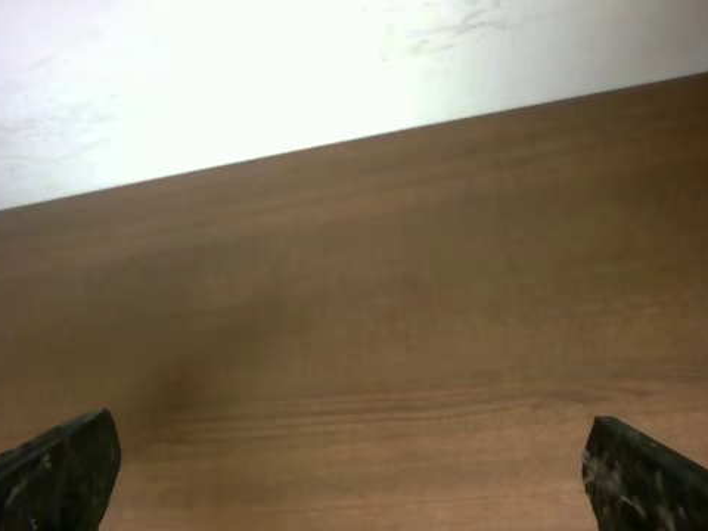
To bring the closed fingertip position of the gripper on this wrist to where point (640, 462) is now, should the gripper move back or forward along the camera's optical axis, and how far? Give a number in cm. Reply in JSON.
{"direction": "back", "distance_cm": 1.7}

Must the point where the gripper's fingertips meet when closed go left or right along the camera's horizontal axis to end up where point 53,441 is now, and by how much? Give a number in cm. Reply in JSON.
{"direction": "left", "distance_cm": 4.9}

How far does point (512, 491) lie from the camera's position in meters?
0.405

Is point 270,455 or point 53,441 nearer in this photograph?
point 53,441

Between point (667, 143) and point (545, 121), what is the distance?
14.9cm

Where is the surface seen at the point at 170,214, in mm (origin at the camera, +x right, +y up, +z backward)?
(-265, 74, -690)

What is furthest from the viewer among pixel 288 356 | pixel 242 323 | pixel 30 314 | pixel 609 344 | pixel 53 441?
pixel 30 314

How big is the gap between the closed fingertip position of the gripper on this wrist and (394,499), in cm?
36.9

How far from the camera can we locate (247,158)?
0.726 metres

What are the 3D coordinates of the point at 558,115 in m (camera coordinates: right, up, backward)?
(0.280, 0.205, -0.652)

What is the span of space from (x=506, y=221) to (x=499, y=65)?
219 mm

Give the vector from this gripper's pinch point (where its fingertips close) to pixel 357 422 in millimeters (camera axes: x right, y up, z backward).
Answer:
(4, -118, -370)

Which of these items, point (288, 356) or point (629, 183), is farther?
point (629, 183)

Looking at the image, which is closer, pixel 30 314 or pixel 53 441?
pixel 53 441

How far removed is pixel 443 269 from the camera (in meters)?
0.546

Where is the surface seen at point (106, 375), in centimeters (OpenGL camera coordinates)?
(-28.7, -12.8, -55.3)

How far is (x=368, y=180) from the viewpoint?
2.130ft

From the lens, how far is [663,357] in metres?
0.443

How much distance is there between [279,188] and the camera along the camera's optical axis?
26.61 inches

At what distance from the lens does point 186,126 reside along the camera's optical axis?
26.42 inches

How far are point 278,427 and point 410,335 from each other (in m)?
0.164

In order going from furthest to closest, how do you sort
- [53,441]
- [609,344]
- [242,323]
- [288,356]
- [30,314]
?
[30,314], [242,323], [288,356], [609,344], [53,441]

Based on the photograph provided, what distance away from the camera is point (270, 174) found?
696 mm

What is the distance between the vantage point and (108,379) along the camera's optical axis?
550 millimetres

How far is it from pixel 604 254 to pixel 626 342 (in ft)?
0.344

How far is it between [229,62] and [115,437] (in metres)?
0.592

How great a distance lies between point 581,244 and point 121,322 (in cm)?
55.4
